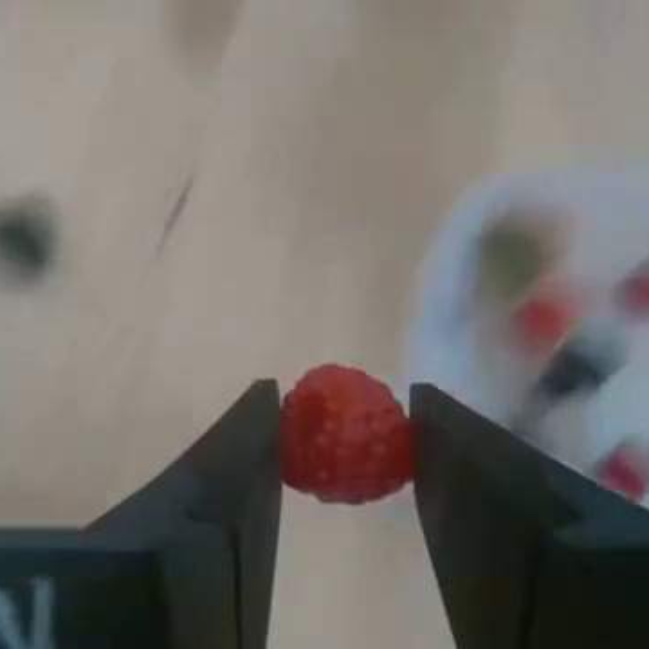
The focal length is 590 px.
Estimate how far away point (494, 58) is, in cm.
28.8
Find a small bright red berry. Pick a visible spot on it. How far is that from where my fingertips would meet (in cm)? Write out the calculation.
Where the fingertips would meet: at (338, 426), depth ≈ 10.9 cm
Small bright red berry: at (343, 433), depth ≈ 9.8 cm
Forward = object depth - fingertip depth = 9.8 - 10.9 = -1.1 cm
Right of the fingertips ≈ 0.0 cm
Down from the fingertips ≈ -0.1 cm
Distance = √(forward² + right² + down²) = √((-1.1)² + 0.0² + (-0.1)²) = 1.1 cm
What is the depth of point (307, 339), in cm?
24.2
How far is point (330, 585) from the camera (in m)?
0.227
